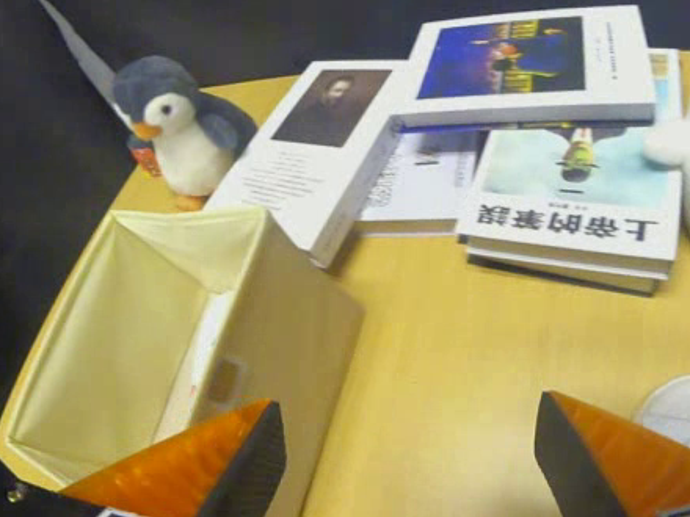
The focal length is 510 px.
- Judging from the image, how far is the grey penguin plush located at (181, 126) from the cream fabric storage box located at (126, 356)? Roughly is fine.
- Somewhere around 30 centimetres.
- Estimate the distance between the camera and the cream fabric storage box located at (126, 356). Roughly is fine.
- That's 49 centimetres.
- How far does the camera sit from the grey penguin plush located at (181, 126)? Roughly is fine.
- The depth is 56 centimetres.
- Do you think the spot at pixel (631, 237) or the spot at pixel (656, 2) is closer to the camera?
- The nearer one is the spot at pixel (631, 237).
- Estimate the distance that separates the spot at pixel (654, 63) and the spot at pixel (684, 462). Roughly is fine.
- Around 46 centimetres.
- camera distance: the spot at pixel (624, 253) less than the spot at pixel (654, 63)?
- Yes
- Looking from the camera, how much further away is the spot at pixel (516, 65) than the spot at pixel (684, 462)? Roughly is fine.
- Roughly 34 centimetres.
